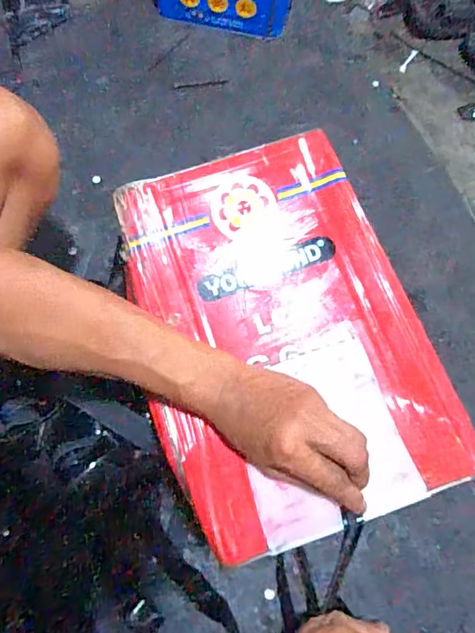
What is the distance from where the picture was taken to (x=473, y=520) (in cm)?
62.0

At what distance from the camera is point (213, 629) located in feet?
1.932

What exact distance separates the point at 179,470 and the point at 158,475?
0.191 metres

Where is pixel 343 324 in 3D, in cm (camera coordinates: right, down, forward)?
(10.0, -0.1, 44.7)

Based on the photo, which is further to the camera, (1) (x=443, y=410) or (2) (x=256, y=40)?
(2) (x=256, y=40)

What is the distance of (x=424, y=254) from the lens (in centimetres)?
67.9

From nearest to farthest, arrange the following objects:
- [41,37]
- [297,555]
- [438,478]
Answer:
[438,478] < [297,555] < [41,37]

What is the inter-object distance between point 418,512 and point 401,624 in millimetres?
114

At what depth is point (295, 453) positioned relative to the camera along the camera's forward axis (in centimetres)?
35.3

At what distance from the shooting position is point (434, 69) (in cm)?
76.3

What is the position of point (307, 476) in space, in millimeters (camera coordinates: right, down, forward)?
(50, 109, 366)

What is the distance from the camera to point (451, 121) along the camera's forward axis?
75.2cm

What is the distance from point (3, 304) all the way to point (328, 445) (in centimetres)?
25.5

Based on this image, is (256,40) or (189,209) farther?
(256,40)

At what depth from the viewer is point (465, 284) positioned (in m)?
0.682

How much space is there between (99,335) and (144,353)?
39mm

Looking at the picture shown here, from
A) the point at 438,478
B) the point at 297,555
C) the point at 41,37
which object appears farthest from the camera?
the point at 41,37

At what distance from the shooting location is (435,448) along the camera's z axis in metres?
0.419

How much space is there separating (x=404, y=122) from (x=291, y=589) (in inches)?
26.90

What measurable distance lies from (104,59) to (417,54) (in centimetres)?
59.4

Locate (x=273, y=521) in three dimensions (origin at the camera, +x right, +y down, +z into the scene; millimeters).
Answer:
(27, 154, 405)

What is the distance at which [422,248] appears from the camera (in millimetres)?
679
